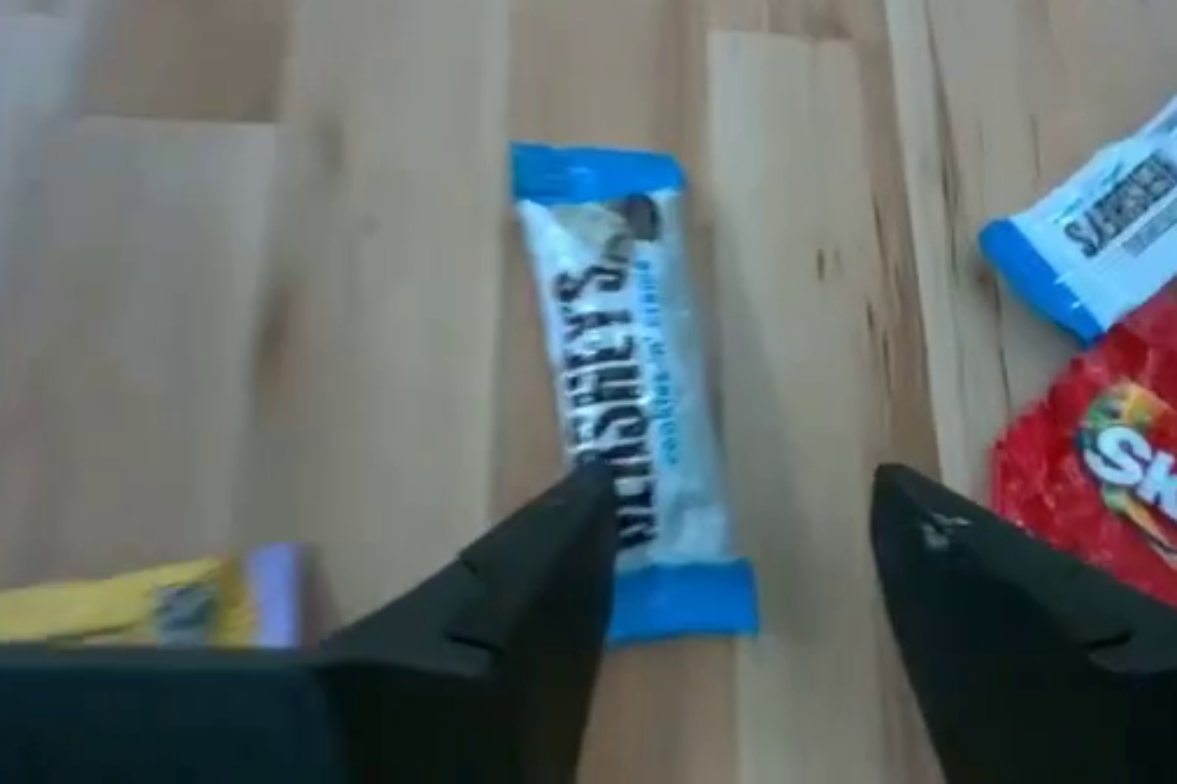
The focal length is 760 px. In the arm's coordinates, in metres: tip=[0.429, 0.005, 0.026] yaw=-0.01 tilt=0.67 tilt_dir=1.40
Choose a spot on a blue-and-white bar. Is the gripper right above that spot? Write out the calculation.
Blue-and-white bar: pixel (629, 401)
Where the gripper would land: (728, 520)
Offset right in the picture ≈ -0.017 m
Offset up in the picture ≈ 0.019 m
Picture right, in the arm's axes = (cos(yaw), sin(yaw)) = (cos(-0.01), sin(-0.01)) = (1.000, -0.010)
Picture up, in the arm's axes = (-sin(yaw), cos(yaw)) = (0.010, 1.000)
Move = offset right · picture right + offset up · picture up = -0.017 · (1.000, -0.010) + 0.019 · (0.010, 1.000) = (-0.017, 0.019) m
Goal = tip + move = (0.429, 0.005) + (-0.017, 0.019) = (0.412, 0.024) m
Distance to move = √((-0.017)² + 0.019²) = 0.025 m
Lined up (within 0.02 m)? 0.025 ≥ 0.02, so no
